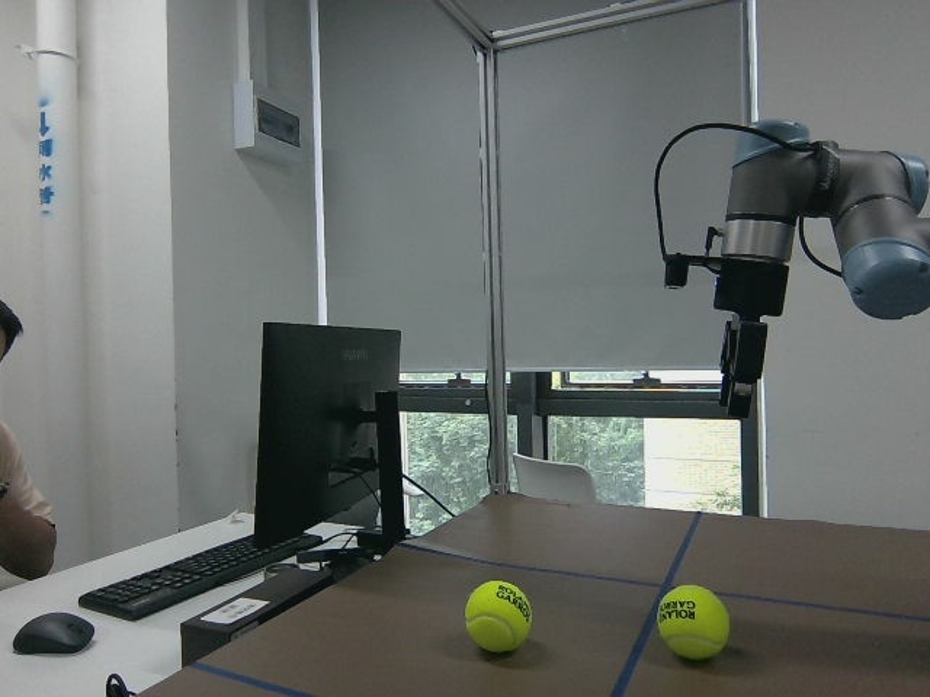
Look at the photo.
Suppose the photo is turned upside down. Does the monitor end up nearer the top than the ball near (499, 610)?
a) yes
b) no
b)

Keeping the monitor visible while masking the ball, from which side of the image should a card slide in: right or left?
a) left
b) right
b)

If your eyes travel up the frame, which of the ball or the monitor is the final one they meet?
a) the ball
b) the monitor
b)

If the ball were pulled directly toward the monitor, would it move to the right or left in the image?
a) right
b) left
b)

